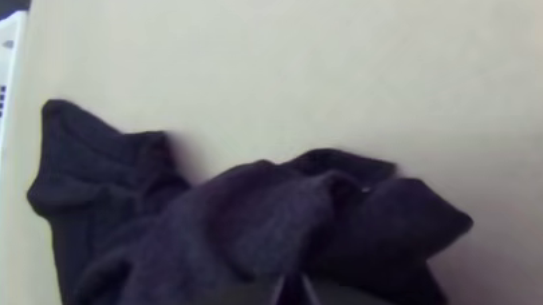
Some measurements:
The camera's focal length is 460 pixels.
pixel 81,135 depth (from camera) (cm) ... 45.3
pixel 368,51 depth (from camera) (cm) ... 24.7
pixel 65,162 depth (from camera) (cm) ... 46.5
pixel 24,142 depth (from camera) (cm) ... 60.4
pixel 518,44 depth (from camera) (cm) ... 19.1
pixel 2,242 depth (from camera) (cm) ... 65.5
